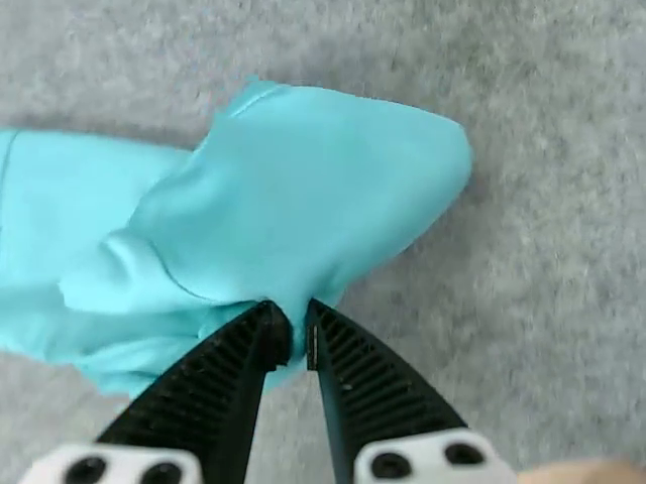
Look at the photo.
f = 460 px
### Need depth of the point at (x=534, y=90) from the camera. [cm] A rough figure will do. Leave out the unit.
25

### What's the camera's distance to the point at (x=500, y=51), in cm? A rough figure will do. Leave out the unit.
25

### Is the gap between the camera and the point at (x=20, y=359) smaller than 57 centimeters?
Yes.

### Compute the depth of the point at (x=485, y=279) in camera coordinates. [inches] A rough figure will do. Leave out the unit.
10

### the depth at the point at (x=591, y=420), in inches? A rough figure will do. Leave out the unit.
11

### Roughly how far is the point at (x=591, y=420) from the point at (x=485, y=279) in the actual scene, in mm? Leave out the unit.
111

